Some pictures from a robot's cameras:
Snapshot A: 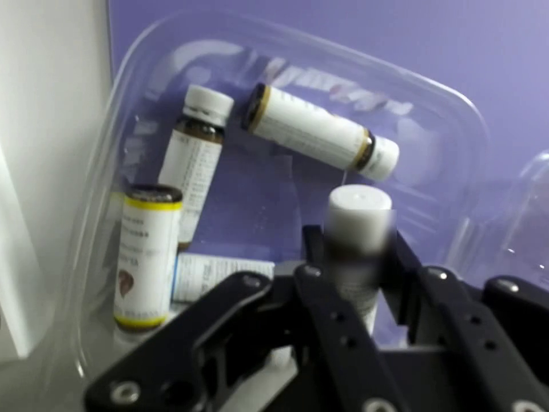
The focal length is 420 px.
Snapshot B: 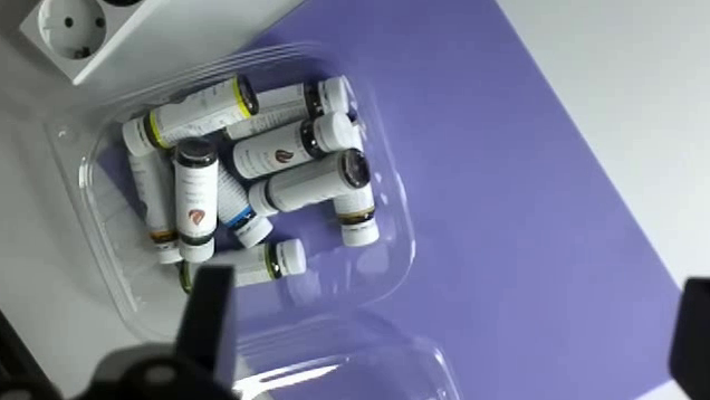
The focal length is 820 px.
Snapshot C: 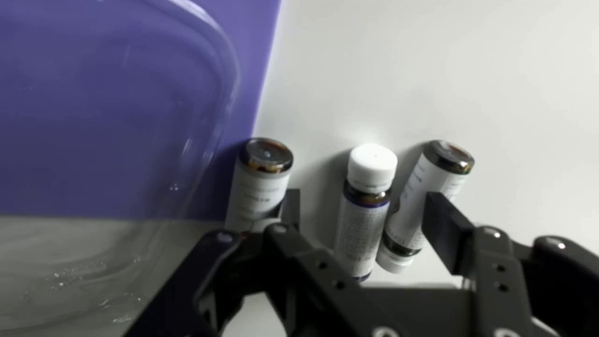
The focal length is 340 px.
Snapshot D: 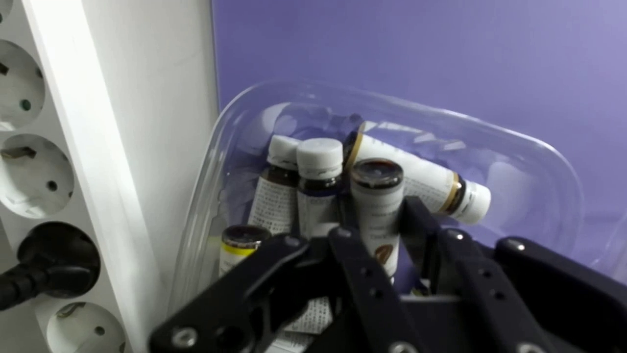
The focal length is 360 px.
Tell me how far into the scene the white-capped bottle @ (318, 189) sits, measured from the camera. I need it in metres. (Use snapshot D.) 0.168 m
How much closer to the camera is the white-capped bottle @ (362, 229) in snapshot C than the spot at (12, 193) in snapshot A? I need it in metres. 0.030 m
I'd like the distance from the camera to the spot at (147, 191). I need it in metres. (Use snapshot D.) 0.209 m
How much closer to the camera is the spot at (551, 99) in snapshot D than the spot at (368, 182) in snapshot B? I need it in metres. 0.273 m
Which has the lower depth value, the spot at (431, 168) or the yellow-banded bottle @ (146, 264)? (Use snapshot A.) the yellow-banded bottle @ (146, 264)
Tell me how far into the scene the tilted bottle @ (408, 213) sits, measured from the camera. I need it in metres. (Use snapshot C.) 0.184 m
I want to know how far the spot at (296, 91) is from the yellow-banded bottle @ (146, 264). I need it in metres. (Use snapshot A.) 0.111 m
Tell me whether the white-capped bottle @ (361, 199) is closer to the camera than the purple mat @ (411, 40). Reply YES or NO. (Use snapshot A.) YES
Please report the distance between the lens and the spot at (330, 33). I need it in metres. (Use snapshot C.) 0.138 m
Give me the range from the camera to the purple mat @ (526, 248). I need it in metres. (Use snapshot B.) 0.517 m
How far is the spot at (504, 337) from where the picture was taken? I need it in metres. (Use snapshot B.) 0.534 m
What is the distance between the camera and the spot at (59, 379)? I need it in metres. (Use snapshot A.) 0.232 m
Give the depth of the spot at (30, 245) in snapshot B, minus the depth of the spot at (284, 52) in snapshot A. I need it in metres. 0.329 m
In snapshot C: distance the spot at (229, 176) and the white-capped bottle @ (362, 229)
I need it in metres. 0.071 m
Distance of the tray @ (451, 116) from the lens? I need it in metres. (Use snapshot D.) 0.195 m
